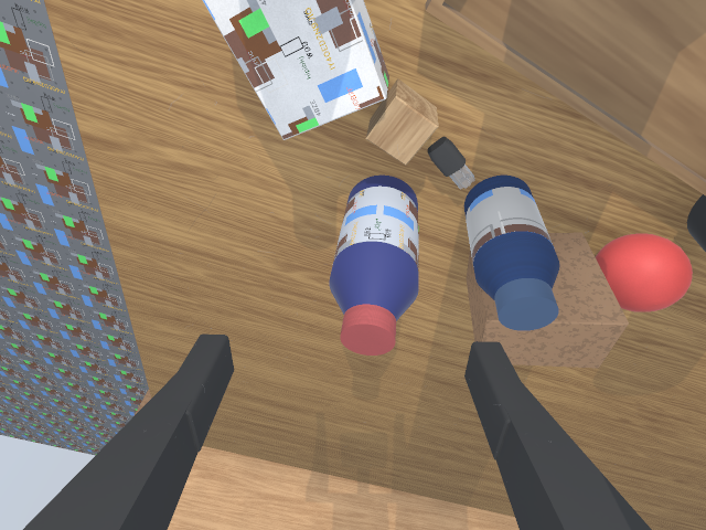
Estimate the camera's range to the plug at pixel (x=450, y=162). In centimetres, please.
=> 24
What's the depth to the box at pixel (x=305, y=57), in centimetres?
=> 18
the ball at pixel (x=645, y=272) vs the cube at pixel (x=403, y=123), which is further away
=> ball
